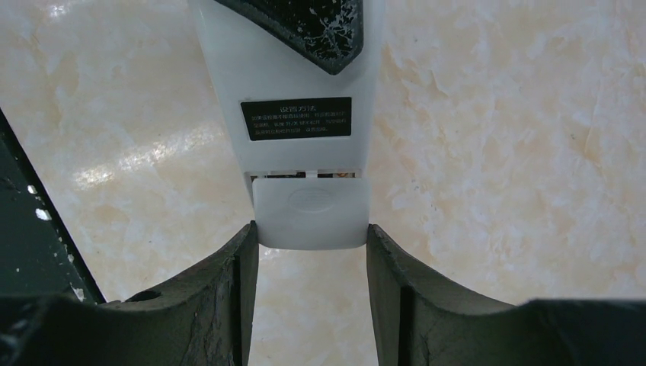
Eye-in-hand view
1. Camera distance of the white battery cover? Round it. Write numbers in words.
fourteen centimetres
